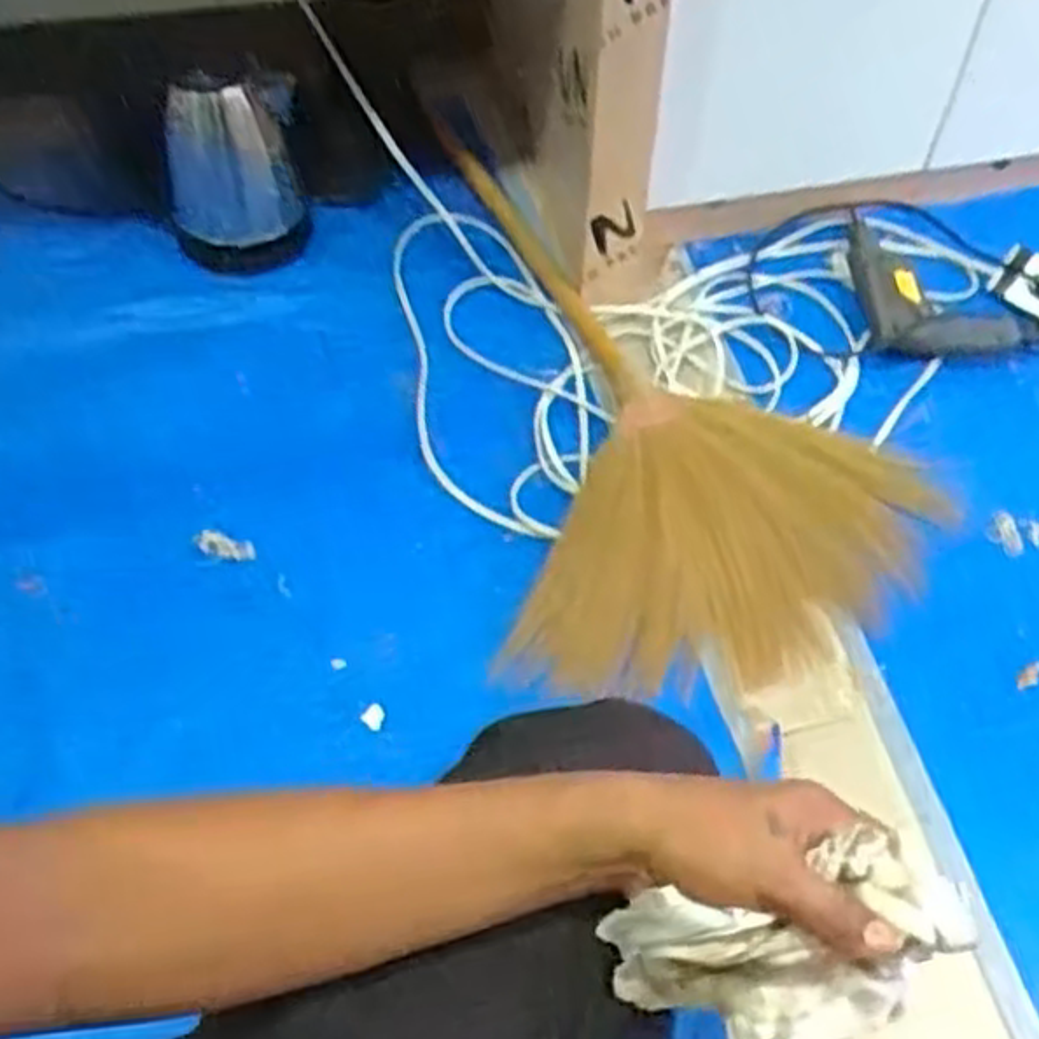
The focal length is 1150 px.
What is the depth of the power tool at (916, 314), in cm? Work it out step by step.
Edge pixels: (848, 231), (1026, 345)
Physical size parallel to the image plane ≈ 25.6 cm
Apparent size = √((1026 - 848)² + (345 - 231)²) = 211 px
Depth = focal length × physical size / apparent size = 1150 × 25.6 / 211 = 139.5 cm
